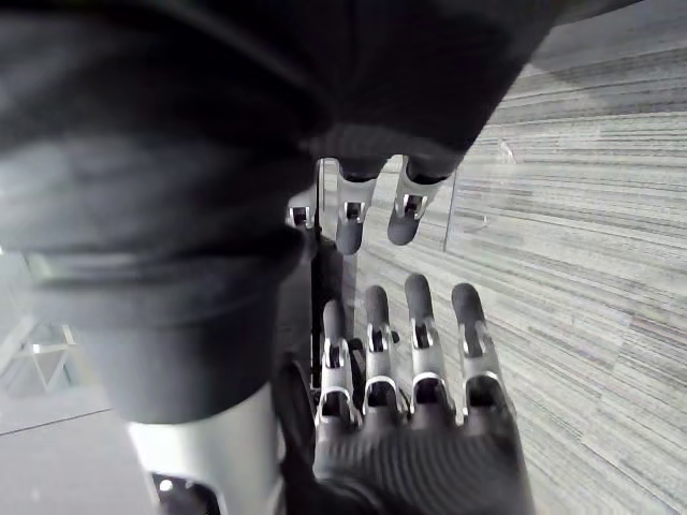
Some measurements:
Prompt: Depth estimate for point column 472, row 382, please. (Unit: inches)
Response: 6.1 inches

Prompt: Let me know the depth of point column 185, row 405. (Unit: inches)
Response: 2.6 inches

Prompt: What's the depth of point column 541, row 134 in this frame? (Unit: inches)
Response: 28.3 inches

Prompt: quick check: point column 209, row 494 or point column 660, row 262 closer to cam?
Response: point column 209, row 494

